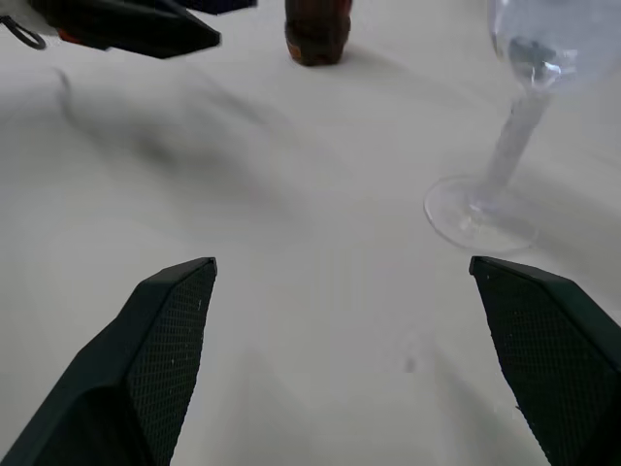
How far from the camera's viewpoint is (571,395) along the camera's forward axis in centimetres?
6.5

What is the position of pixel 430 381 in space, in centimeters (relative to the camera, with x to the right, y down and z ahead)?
(4.7, 5.5, 14.2)

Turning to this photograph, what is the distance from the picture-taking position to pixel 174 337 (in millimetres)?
73

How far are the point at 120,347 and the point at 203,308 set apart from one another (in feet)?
0.106

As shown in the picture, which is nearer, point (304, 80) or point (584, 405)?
point (584, 405)

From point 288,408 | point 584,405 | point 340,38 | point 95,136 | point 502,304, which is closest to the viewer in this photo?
point 584,405

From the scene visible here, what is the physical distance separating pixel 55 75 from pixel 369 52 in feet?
0.992

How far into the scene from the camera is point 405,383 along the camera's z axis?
143 mm

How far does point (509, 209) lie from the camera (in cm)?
23.2

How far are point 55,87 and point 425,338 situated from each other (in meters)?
0.360

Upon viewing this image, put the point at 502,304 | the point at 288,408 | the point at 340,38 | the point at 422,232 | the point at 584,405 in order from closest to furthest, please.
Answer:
1. the point at 584,405
2. the point at 502,304
3. the point at 288,408
4. the point at 422,232
5. the point at 340,38

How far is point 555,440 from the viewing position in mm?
69

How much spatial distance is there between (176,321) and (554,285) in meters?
0.074

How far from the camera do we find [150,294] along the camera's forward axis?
0.239 feet

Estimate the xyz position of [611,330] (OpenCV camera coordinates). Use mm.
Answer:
(52, 16, 63)

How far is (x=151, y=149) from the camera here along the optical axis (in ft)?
0.884

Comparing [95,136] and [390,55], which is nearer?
[95,136]

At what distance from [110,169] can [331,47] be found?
23.3cm

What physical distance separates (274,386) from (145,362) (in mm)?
80

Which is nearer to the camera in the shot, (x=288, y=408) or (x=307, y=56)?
(x=288, y=408)

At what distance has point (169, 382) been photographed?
7.1 cm

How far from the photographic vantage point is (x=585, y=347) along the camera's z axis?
6.2 centimetres

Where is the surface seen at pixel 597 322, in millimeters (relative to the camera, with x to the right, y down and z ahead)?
(51, 15, 65)
